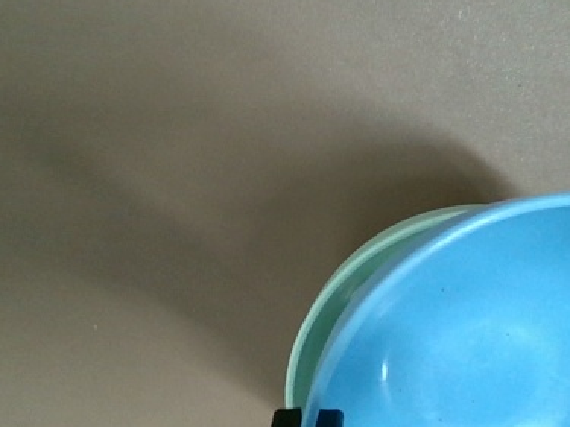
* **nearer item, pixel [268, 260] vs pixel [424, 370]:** Pixel [424, 370]
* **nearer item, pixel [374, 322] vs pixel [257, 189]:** Pixel [374, 322]
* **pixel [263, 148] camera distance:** 9.1 inches
